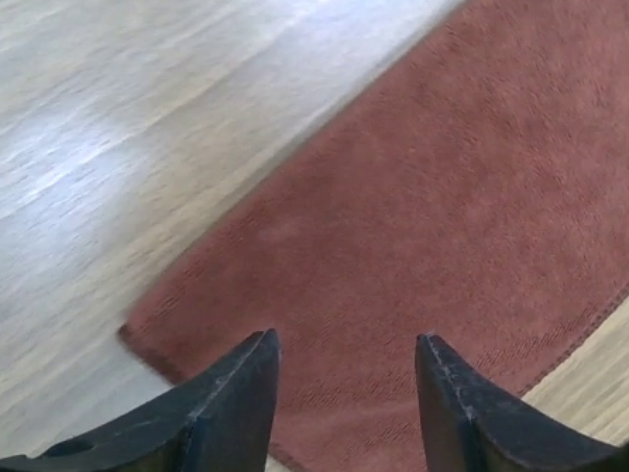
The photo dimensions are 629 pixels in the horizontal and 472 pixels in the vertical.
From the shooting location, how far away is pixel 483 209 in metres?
0.219

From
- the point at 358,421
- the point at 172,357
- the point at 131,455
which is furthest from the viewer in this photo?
the point at 358,421

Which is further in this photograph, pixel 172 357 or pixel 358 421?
pixel 358 421

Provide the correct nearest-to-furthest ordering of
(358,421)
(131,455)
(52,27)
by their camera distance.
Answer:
(131,455)
(52,27)
(358,421)

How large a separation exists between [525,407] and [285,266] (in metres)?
0.127

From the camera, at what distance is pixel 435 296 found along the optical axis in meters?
0.221

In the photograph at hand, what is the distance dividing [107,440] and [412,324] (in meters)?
0.158

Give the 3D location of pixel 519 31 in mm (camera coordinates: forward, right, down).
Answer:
(211, 79, -78)

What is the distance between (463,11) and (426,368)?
141mm

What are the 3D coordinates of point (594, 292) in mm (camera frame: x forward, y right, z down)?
(236, 126, 25)

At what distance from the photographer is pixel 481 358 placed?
231 mm

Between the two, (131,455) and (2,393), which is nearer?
(131,455)

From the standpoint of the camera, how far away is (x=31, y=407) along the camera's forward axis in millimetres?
194

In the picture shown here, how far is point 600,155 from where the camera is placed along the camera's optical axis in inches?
8.95

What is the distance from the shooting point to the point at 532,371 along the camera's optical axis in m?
0.239

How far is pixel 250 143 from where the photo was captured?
0.647 feet

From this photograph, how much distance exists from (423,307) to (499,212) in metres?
0.050

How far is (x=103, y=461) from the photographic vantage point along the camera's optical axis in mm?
67

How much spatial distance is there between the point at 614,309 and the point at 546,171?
0.076m

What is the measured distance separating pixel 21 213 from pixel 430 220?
14.1cm

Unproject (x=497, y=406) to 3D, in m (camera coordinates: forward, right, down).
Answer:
(0.087, 0.030, 0.028)

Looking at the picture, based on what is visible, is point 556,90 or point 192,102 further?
point 556,90

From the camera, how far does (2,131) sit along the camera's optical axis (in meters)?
0.179
